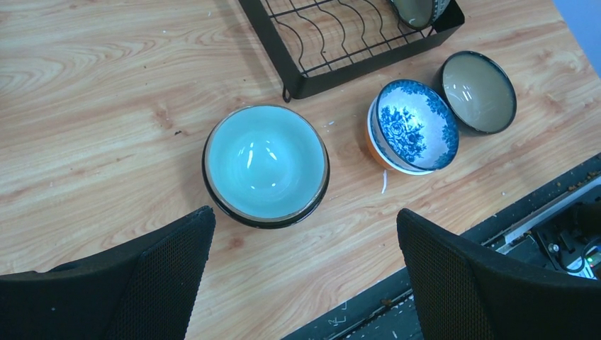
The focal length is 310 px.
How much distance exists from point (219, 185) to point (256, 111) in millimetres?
85

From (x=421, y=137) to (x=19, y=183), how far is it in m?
0.46

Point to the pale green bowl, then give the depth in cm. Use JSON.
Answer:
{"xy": [266, 164], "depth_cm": 33.6}

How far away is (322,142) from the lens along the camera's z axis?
1.057ft

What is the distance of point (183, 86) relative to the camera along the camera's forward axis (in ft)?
1.23

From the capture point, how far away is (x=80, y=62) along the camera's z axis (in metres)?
0.35

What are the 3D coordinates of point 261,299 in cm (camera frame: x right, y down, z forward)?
(-4.9, 14.0, 33.7)

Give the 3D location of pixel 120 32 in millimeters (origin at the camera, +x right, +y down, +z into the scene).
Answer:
(-227, -172, 369)

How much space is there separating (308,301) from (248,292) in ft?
0.23

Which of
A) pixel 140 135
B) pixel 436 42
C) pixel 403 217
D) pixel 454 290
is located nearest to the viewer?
pixel 454 290

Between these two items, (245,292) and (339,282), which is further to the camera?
(339,282)

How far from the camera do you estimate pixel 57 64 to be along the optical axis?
13.42 inches

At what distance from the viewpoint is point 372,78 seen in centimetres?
45.2

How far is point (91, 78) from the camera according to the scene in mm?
347

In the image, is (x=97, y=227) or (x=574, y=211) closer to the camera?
(x=97, y=227)

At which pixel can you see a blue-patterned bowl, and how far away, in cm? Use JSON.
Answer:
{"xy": [414, 124], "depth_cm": 41.2}

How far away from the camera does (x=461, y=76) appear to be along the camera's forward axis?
0.44 meters

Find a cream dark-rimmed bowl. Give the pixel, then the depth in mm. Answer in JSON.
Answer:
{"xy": [478, 92], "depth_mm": 449}

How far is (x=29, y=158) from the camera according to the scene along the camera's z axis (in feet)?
1.02

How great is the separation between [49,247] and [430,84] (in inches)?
20.82
